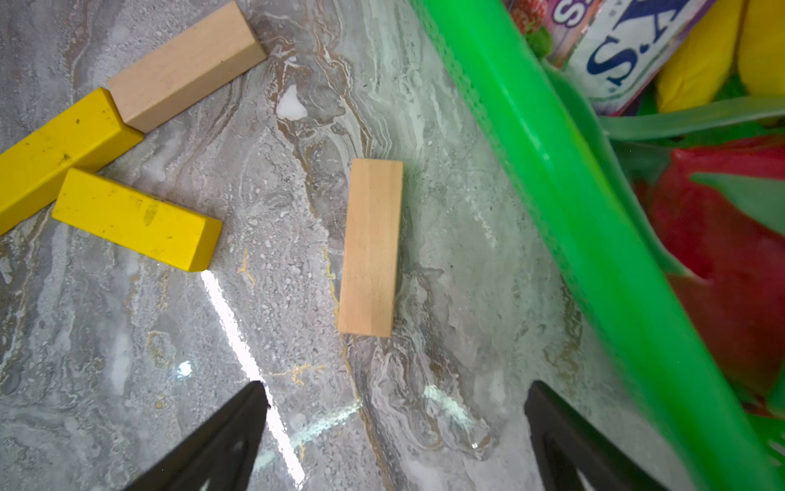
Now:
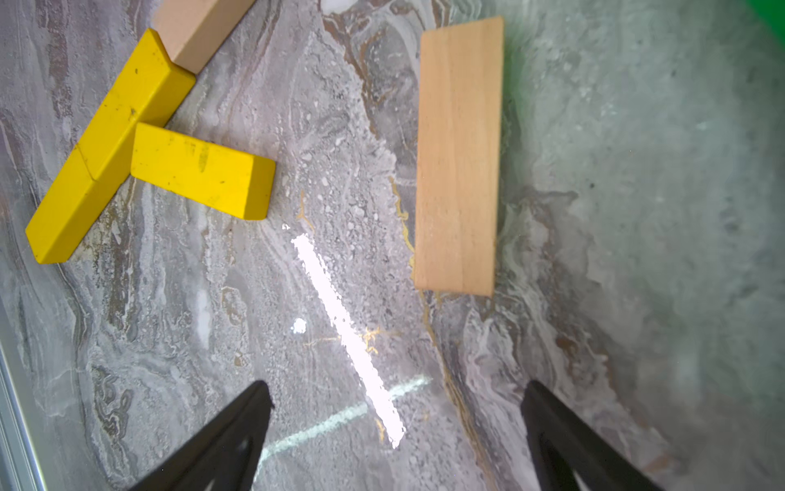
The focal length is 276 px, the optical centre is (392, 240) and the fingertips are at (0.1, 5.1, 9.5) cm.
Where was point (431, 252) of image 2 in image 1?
[351, 306]
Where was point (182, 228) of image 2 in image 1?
[105, 272]
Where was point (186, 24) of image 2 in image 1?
[146, 95]
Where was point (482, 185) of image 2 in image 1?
[386, 263]
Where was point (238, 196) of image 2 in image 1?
[186, 251]
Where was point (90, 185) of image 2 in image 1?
out of view
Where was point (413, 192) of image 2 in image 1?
[340, 260]
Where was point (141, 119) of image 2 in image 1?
[74, 165]
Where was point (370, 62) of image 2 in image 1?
[313, 161]
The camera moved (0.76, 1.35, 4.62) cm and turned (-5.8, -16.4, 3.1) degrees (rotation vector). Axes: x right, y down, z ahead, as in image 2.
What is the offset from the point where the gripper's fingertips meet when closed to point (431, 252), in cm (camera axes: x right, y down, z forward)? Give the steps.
Match in image 1: (351, 306)
Lens distortion: small, but non-square pixels can throw off triangulation
Depth ≈ 10.3 cm
Right of the camera = (x - centre x) · depth / focal length = (431 - 392) · 10.3 / 276 = 1.5 cm
Down from the camera = (y - centre y) · depth / focal length = (252 - 240) · 10.3 / 276 = 0.4 cm
From the fingertips = (right, down, depth) - fingertips = (1.5, 0.4, 10.3) - (0.1, 5.1, 9.5) = (1.4, -4.7, 0.8) cm
Between the fingers? no
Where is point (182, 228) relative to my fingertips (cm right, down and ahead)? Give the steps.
Match in image 1: (105, 272)
Lens distortion: small
Without the rotation = (105, 272) rotated by (5.8, 16.4, -3.1) degrees = (237, 251)
Parallax in x = 237 - 182 = 55 px
Pixels from centre = 237 - 392 = -155 px
Depth = (focal length · move right - pixels from centre · move ahead) / parallax = (276 · 0.76 - (-155) · 4.62) / 55 = (209.76 - (-716.1)) / 55 = 925.86 / 55 = 16.8 cm
Right of the camera = (x - centre x) · depth / focal length = (182 - 392) · 16.8 / 276 = -12.8 cm
Down from the camera = (y - centre y) · depth / focal length = (228 - 240) · 16.8 / 276 = -0.7 cm
From the fingertips = (right, down, depth) - fingertips = (-12.8, -0.7, 16.8) - (0.1, 5.1, 9.5) = (-12.9, -5.8, 7.3) cm
Between the fingers? no
